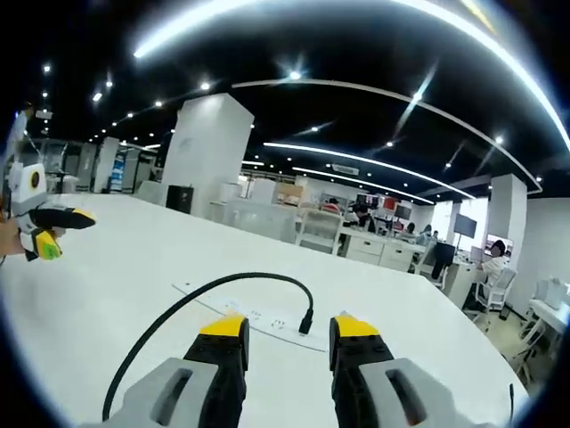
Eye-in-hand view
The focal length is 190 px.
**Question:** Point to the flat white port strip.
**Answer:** (258, 318)

